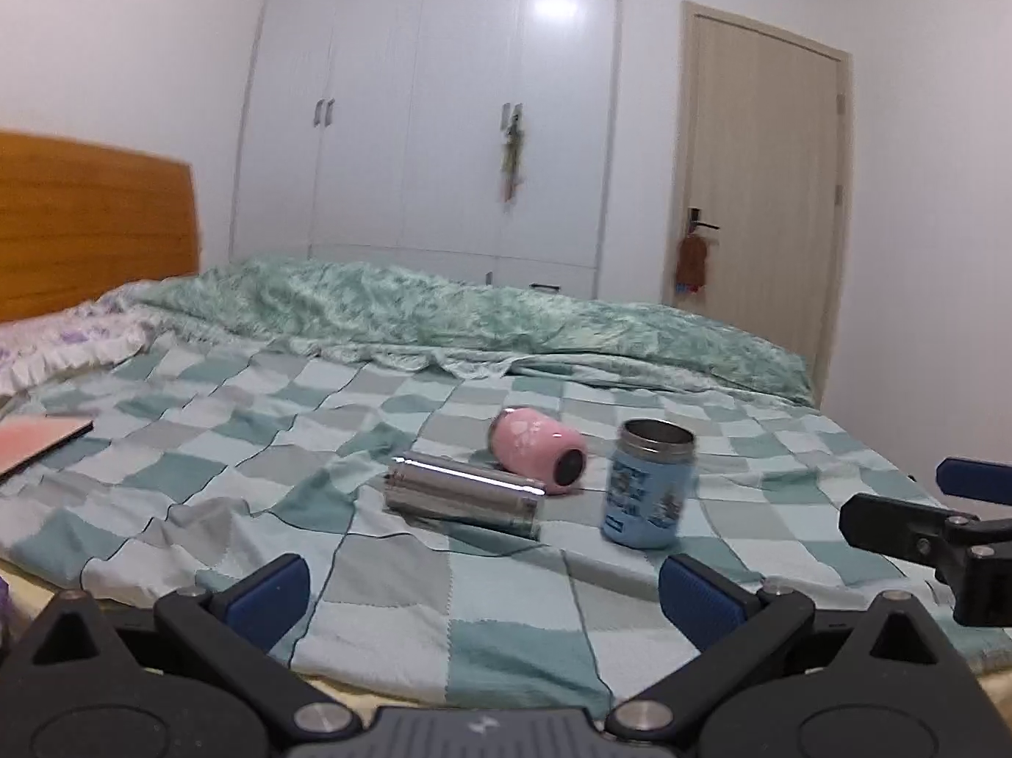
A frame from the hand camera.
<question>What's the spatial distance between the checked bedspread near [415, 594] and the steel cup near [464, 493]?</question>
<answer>About 131 mm.</answer>
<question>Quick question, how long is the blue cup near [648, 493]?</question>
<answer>About 127 mm.</answer>
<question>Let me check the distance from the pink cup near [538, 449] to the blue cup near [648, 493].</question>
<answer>About 156 mm.</answer>
